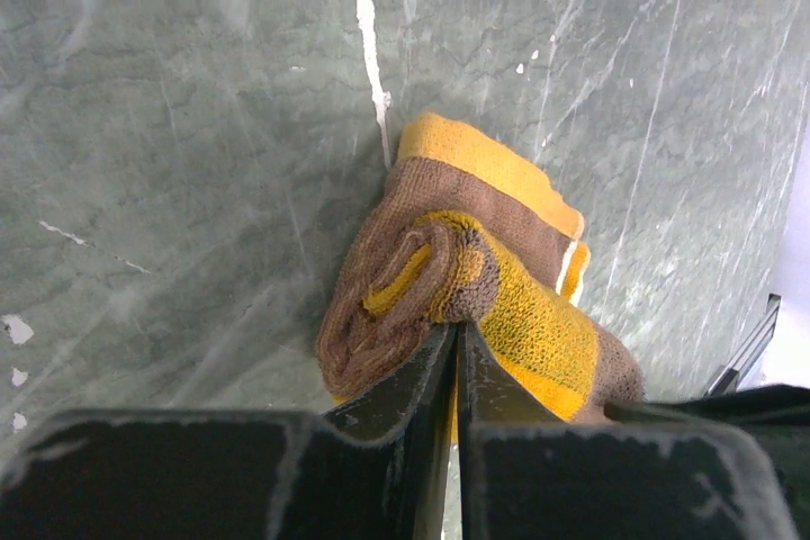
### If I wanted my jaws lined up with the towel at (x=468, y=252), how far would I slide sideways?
right 0.4 centimetres

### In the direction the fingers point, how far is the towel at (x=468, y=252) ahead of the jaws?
0.9 centimetres

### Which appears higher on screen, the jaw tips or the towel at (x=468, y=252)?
the towel at (x=468, y=252)

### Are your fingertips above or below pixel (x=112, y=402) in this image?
above

